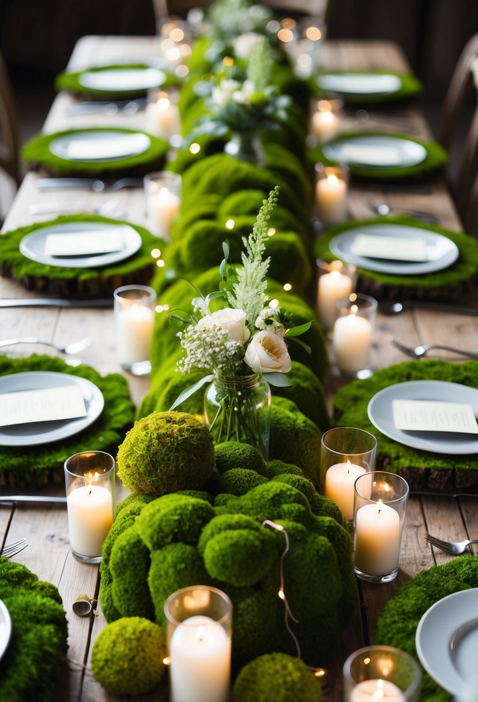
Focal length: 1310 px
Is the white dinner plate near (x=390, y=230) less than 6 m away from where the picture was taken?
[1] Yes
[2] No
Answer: [1] Yes
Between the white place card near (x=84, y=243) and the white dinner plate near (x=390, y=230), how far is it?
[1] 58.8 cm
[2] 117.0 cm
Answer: [1] 58.8 cm
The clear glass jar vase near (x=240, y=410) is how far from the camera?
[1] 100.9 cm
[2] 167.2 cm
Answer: [2] 167.2 cm
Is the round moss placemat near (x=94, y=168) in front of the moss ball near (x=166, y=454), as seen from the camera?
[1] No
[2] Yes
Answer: [1] No
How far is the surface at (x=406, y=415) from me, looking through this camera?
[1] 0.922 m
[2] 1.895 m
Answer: [2] 1.895 m
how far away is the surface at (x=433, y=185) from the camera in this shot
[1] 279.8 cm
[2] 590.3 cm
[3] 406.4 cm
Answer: [1] 279.8 cm
